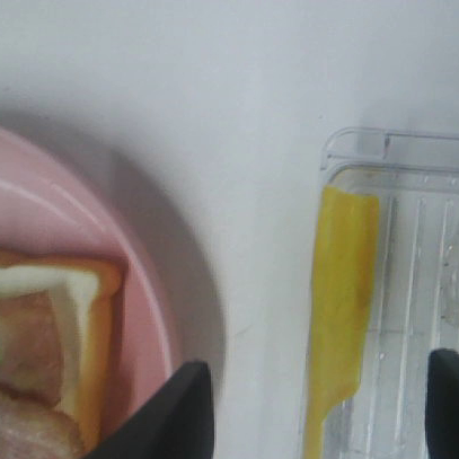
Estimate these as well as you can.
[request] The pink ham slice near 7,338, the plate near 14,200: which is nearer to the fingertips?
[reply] pink ham slice
